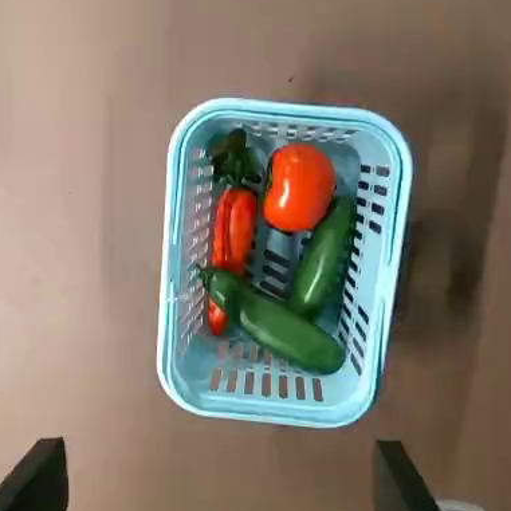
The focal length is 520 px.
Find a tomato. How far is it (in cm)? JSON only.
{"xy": [298, 187], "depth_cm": 49.4}
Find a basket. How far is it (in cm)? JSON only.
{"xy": [181, 354], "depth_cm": 49.6}
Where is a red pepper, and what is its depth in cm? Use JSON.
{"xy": [232, 235], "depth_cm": 54.7}
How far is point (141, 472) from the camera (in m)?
0.657
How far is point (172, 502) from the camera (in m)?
0.664
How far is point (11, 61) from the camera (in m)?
0.559
